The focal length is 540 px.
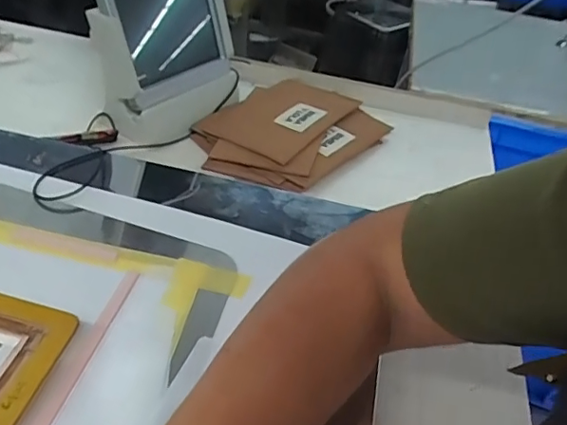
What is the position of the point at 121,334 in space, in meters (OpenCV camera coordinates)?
(-0.115, 0.086, 0.382)

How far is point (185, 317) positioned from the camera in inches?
15.59

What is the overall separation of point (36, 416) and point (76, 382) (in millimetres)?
34

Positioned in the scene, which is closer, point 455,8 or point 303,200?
point 303,200

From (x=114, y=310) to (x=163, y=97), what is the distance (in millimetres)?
270

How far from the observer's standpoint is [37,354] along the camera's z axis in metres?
0.34

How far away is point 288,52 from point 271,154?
1893mm

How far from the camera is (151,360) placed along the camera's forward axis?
364 millimetres

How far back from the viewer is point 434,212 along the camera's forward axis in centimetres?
30.8

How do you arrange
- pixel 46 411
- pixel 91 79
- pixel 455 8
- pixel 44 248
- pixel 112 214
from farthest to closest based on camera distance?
pixel 455 8
pixel 91 79
pixel 112 214
pixel 44 248
pixel 46 411

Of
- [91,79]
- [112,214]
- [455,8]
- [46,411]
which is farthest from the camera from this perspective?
[455,8]

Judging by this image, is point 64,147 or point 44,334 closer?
point 44,334

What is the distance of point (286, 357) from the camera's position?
0.980 feet

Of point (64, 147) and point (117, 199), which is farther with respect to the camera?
point (64, 147)

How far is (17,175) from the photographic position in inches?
19.61

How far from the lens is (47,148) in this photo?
21.03 inches

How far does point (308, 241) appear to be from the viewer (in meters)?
0.47

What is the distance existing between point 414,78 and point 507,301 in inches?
32.11

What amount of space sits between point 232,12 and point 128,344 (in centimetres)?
184.9

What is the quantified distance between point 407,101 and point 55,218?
46.1cm

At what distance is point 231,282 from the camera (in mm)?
424

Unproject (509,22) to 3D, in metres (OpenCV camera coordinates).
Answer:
(0.425, -0.358, 1.013)

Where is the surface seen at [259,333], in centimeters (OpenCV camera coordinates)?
(-1.3, 6.7, 29.9)
